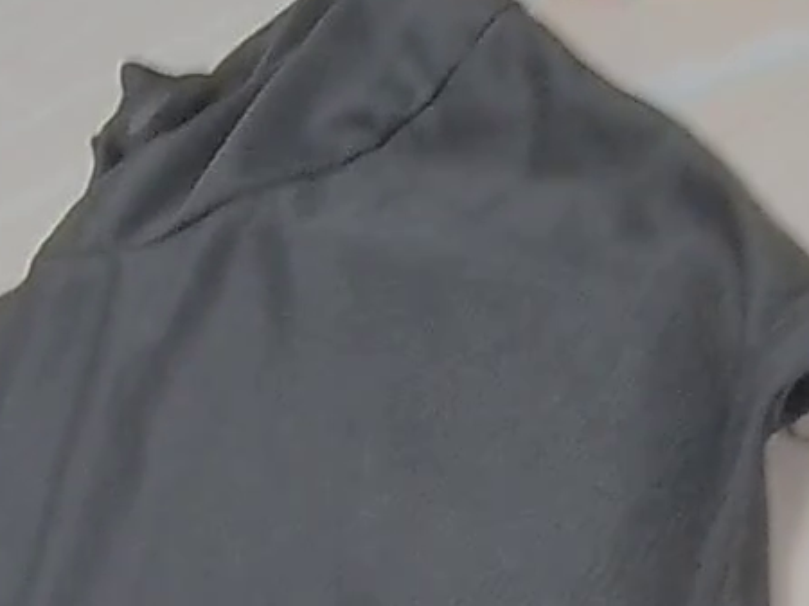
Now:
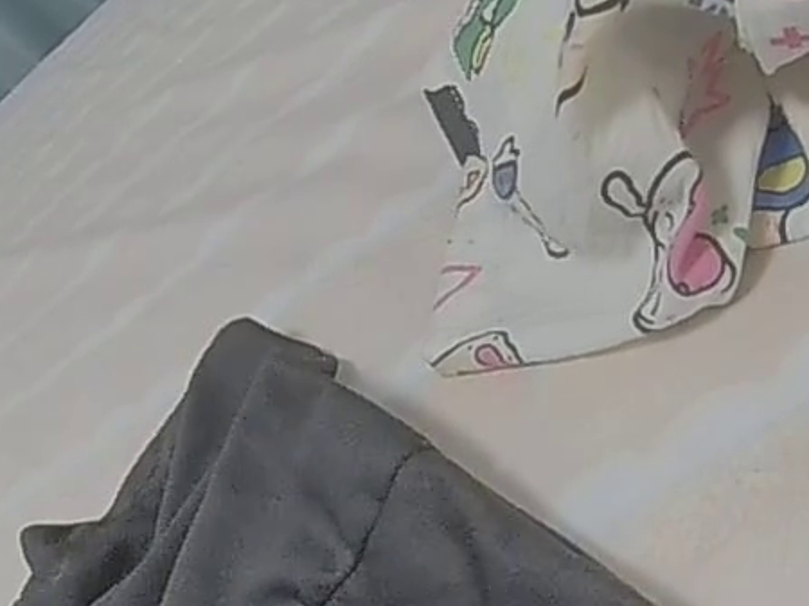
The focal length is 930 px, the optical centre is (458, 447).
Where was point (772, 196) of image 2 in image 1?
out of view
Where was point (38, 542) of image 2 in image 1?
[134, 78]
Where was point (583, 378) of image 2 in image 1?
[675, 6]
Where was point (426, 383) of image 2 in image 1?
out of view
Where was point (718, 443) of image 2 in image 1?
[779, 56]
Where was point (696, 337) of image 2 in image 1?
out of view
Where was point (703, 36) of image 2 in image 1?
out of view
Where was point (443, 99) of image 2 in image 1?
out of view
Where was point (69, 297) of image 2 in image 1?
out of view
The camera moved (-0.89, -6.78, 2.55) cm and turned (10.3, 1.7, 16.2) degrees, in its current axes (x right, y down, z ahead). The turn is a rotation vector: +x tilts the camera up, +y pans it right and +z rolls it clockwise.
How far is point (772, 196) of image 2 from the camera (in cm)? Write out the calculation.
Same point in image 1: out of view, so can't triangulate
Depth ≈ 20.6 cm
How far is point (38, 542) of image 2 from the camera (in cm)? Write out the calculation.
Same point in image 1: (134, 78)
Lens distortion: too large to triangulate
Depth ≈ 28.6 cm
